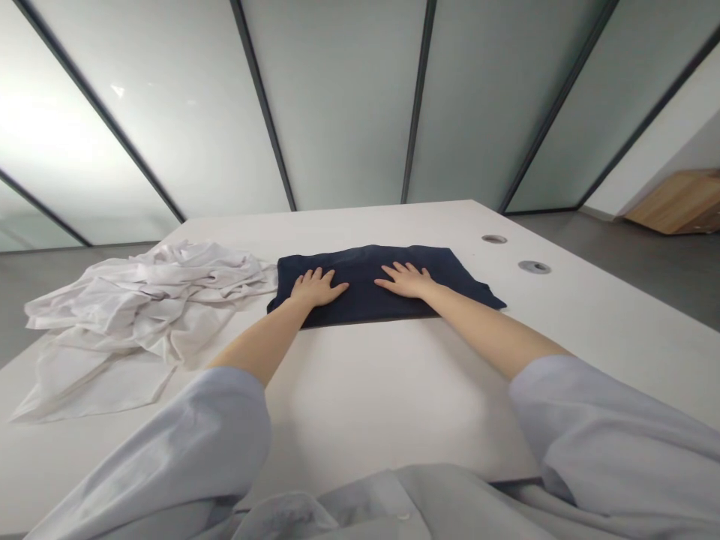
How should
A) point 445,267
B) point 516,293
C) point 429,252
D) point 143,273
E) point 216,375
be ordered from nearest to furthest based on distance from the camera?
point 216,375
point 143,273
point 516,293
point 445,267
point 429,252

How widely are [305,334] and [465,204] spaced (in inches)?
39.33

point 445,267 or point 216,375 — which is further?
point 445,267

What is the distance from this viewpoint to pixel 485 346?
34.3 centimetres

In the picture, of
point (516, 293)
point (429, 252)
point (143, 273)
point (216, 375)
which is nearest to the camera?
point (216, 375)

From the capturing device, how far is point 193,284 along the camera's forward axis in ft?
1.454

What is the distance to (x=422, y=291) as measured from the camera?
453 mm

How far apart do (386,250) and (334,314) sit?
0.948 feet

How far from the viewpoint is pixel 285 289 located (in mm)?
505

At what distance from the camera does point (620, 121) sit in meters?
1.957

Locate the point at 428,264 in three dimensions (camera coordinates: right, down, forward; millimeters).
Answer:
(172, -17, 599)

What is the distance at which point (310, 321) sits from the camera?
1.466ft

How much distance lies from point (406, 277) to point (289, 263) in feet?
0.950

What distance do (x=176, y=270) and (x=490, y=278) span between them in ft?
2.134

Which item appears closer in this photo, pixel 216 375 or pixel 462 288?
pixel 216 375

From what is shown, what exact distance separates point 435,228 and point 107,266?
88.4cm

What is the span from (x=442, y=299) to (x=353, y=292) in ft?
0.603

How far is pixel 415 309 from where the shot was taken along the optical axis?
1.517 ft

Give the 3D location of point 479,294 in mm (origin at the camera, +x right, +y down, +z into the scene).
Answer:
(244, 68, 490)

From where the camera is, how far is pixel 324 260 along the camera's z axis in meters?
0.614

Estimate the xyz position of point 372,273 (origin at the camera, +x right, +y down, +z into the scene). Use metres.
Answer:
(0.030, 0.013, 0.556)

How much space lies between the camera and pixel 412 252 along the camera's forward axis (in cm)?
64.4

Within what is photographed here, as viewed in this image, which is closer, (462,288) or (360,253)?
(462,288)
